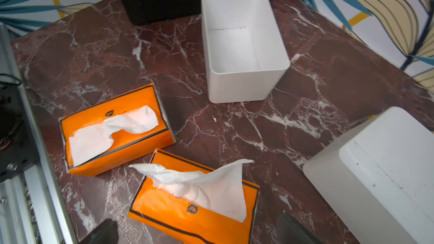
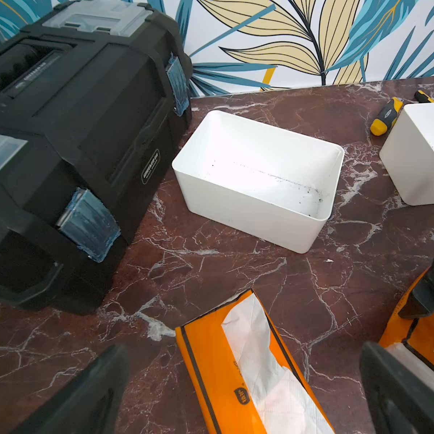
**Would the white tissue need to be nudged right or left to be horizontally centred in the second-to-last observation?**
Right.

